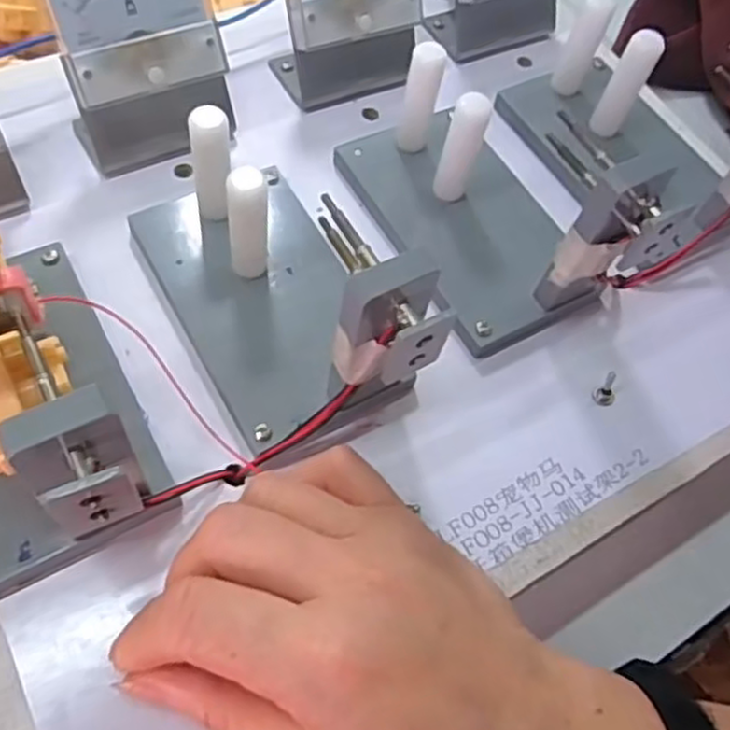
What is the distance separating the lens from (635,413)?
11.60 inches

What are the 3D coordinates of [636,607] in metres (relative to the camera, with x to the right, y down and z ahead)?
(0.122, 0.109, 0.325)

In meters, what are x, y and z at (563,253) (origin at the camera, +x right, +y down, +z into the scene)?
(0.076, -0.042, 0.274)

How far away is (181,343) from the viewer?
283mm

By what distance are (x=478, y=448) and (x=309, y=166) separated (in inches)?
6.09

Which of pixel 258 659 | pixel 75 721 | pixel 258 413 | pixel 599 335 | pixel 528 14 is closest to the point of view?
pixel 258 659

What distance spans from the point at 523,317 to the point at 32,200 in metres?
0.21

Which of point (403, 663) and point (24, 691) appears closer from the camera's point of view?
point (403, 663)

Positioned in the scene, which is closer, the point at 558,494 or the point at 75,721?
the point at 75,721

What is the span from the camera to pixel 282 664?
18.1 centimetres

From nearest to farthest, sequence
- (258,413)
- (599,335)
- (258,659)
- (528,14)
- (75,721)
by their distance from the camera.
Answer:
(258,659) < (75,721) < (258,413) < (599,335) < (528,14)

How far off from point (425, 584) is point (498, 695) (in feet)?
0.12

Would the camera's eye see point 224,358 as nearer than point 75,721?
No

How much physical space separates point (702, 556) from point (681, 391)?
9.7 cm

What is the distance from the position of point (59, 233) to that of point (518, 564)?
0.23 m

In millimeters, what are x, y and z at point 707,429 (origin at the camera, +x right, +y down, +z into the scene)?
(140, 27, 294)

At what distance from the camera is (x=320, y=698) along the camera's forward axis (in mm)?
181

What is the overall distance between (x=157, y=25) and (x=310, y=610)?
0.24 m

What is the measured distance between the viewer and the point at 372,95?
361 millimetres

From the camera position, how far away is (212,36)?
11.88 inches

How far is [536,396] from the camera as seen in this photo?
29.2 cm

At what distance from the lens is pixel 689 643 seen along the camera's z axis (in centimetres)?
33.5

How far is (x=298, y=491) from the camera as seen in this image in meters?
0.22
